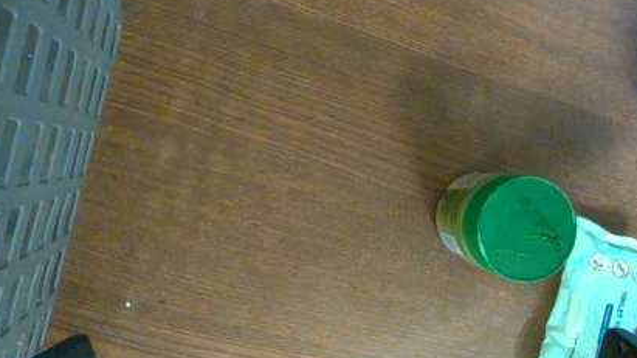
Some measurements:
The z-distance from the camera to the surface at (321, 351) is 0.377 meters.
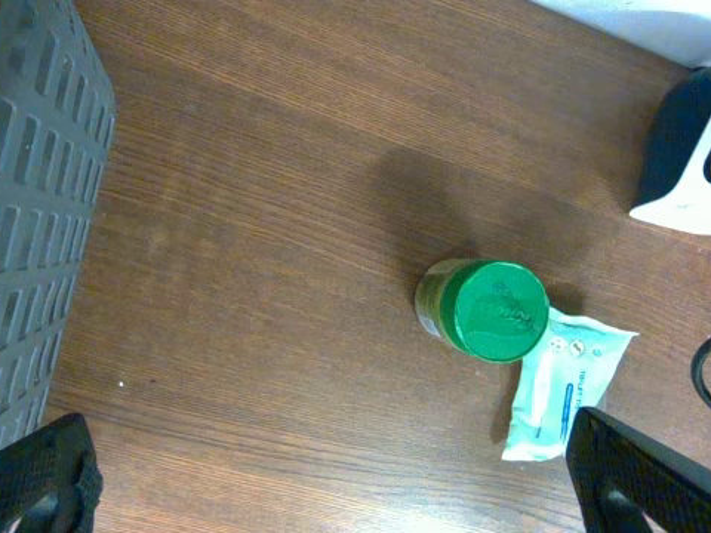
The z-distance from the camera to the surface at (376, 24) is 0.381 meters.
